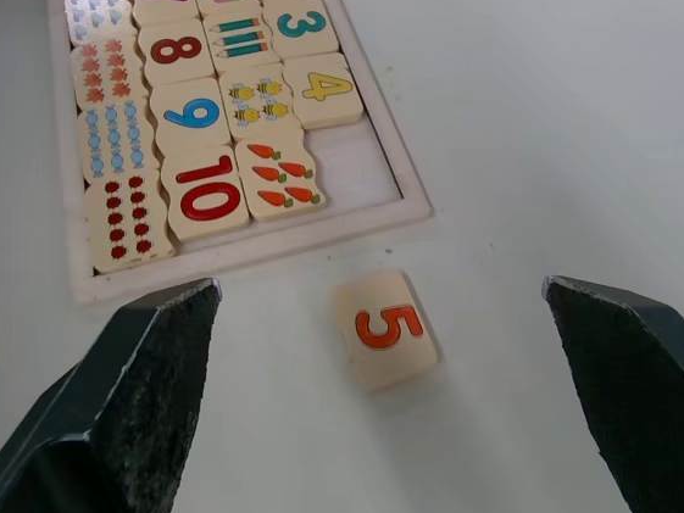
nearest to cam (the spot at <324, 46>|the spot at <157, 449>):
the spot at <157, 449>
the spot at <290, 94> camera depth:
19.6 cm
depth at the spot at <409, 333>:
15.9 cm
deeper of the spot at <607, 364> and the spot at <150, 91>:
the spot at <150, 91>
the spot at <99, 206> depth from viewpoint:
16.9 cm
